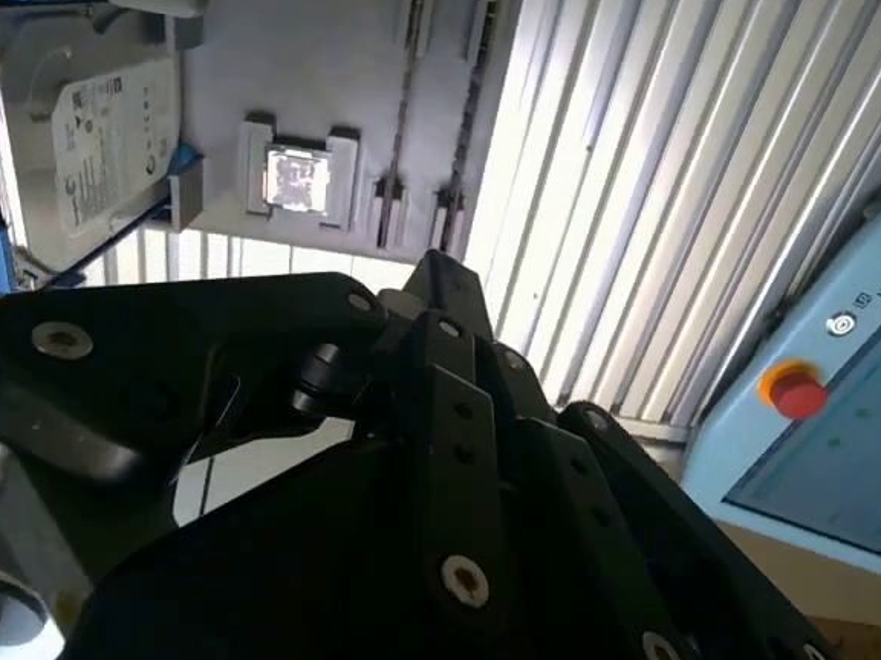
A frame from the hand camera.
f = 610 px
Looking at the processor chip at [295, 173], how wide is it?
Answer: approximately 36 millimeters
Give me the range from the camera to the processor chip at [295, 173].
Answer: approximately 334 millimeters
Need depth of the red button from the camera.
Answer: approximately 364 millimeters
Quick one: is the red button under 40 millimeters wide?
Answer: yes
